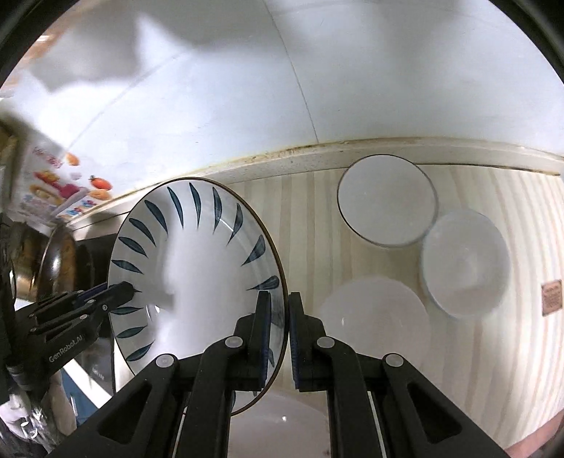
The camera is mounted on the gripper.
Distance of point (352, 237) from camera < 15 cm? No
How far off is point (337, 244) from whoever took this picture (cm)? Roughly 27.4 cm.
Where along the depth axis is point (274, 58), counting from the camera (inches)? Close to 6.4 in.
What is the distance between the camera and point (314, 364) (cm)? Looks like 6.7 cm.
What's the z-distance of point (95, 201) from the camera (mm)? The camera is 403 mm from point (95, 201).
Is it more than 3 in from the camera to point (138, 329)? Yes
